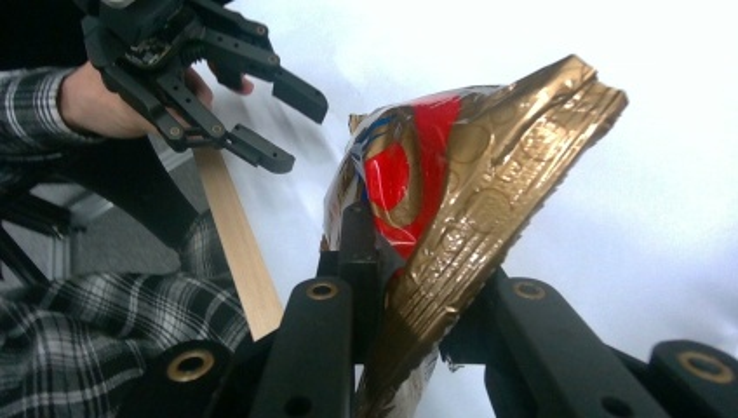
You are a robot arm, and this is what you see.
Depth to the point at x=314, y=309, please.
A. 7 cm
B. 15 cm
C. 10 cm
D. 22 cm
A. 7 cm

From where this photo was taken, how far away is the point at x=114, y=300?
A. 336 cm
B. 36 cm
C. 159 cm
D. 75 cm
B. 36 cm

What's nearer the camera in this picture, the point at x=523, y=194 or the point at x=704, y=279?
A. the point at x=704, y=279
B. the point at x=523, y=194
B. the point at x=523, y=194

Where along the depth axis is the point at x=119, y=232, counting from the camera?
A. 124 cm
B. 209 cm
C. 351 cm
A. 124 cm

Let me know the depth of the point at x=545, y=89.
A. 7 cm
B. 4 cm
A. 7 cm

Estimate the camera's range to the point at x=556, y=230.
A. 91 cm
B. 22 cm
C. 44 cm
B. 22 cm

